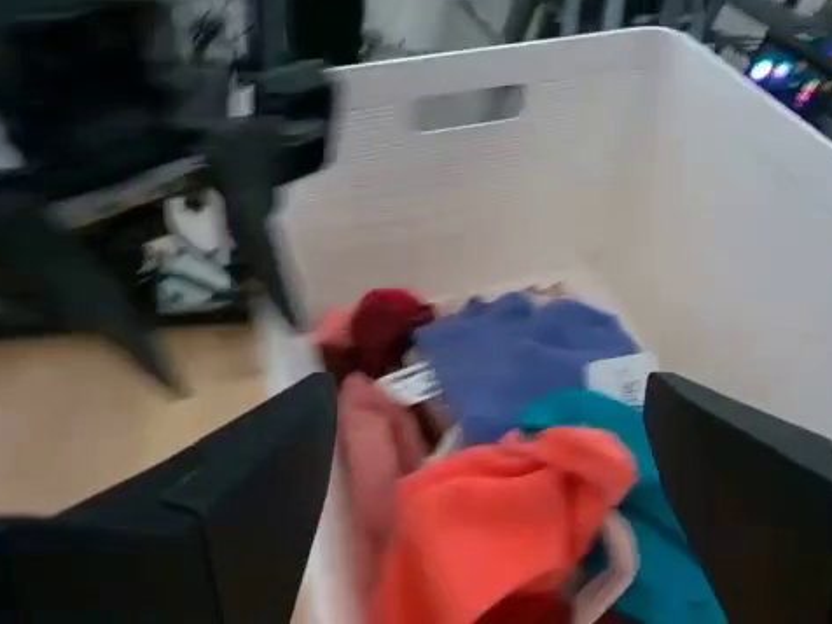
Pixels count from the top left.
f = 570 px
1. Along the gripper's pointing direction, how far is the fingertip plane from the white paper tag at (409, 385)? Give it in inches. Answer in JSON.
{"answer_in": 7.1}
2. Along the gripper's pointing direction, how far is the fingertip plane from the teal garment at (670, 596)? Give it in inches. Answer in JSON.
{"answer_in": 3.0}
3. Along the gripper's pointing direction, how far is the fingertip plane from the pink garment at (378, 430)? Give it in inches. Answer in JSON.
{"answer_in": 6.1}
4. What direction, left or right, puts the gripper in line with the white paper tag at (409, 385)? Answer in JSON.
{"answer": "left"}
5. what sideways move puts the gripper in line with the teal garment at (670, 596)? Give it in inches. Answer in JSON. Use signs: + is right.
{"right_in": 3.4}
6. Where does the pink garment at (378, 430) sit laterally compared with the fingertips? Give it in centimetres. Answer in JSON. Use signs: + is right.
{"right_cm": -3.8}
